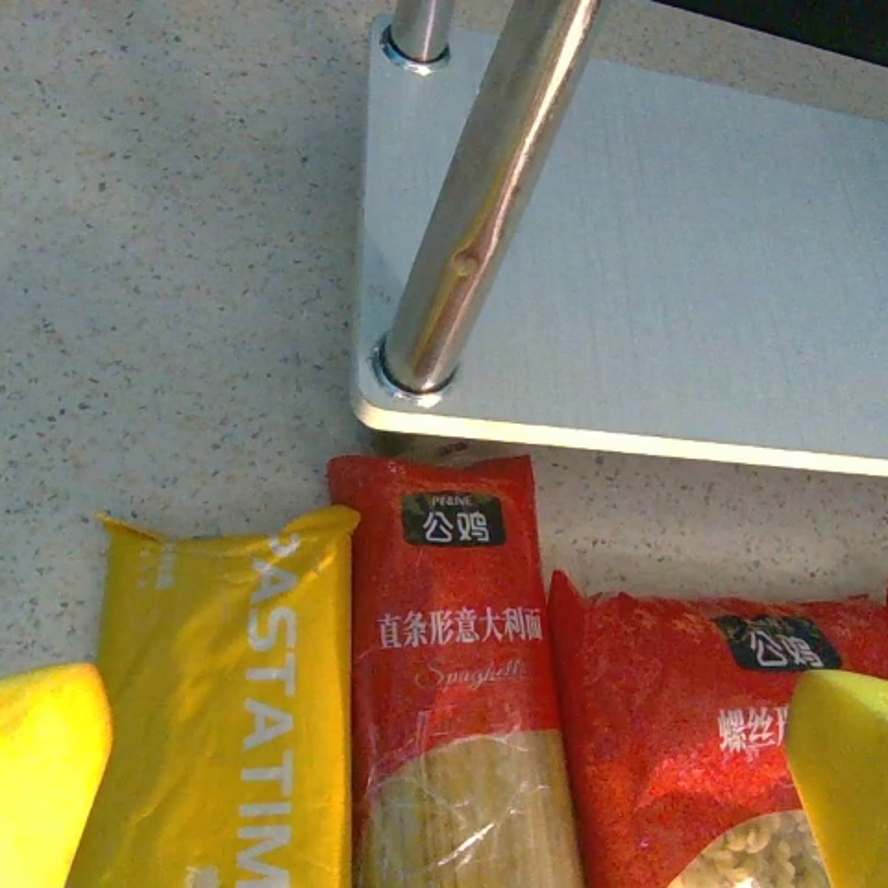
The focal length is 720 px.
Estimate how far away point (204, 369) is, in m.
0.300
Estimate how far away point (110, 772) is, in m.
0.218
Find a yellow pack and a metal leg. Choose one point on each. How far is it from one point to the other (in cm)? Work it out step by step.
Yellow pack: pixel (222, 646), depth ~ 23.4 cm
Metal leg: pixel (539, 56), depth ~ 15.2 cm
Gap in the image plane ~ 17.5 cm
Depth gap = 23.4 - 15.2 = 8.2 cm
Distance = sqrt(gap in the image plane**2 + depth gap**2) = sqrt(17.5**2 + 8.2**2) = 19.3 cm
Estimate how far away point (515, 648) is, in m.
0.250
